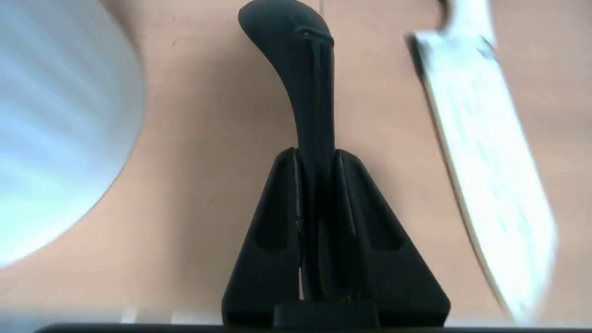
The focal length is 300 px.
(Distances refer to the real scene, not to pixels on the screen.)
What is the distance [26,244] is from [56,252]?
1.8 centimetres

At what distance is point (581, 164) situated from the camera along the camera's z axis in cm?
20.5

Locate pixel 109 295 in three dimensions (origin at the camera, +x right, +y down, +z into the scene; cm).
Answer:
(-10.3, 7.3, 16.8)

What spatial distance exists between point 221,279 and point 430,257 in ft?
0.40

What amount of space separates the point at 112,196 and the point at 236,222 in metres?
0.08

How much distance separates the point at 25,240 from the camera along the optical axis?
0.15 m

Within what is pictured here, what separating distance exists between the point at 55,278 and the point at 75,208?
42 mm

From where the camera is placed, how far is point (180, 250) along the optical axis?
17.6 centimetres

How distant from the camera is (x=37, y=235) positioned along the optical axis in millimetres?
157

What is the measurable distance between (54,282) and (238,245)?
0.10 m

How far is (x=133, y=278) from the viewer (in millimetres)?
170

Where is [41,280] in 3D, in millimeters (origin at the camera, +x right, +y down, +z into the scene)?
(-141, 65, 168)

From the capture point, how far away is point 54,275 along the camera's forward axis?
0.552 feet

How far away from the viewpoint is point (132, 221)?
0.18 meters

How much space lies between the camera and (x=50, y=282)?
16.8 cm

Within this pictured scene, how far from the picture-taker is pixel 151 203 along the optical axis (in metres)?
0.18

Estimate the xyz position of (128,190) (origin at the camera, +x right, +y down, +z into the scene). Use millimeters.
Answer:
(-101, 15, 184)

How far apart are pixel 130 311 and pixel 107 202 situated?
64mm
